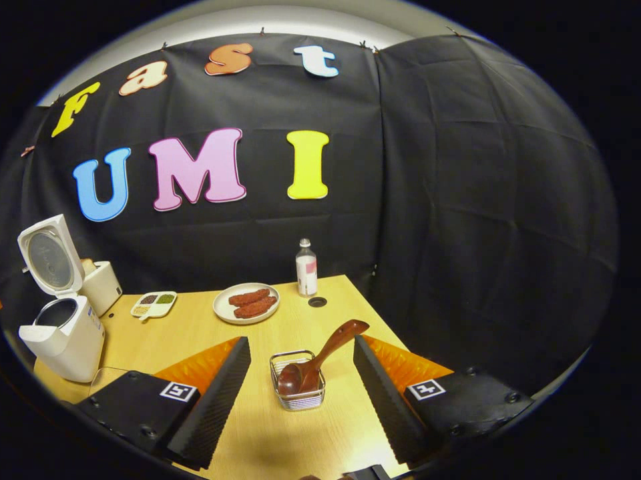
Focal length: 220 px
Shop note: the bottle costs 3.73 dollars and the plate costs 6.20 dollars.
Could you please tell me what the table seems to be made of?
The table seems to be made of wood.
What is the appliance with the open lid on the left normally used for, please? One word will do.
Cooking
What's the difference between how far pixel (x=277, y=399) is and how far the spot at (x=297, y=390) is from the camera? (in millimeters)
41 millimeters
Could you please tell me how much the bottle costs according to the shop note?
The bottle costs 3.73 dollars.
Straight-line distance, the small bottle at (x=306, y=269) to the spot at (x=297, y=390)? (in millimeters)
418 millimeters
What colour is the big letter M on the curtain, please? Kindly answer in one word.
Pink
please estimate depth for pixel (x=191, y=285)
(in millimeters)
734 millimeters
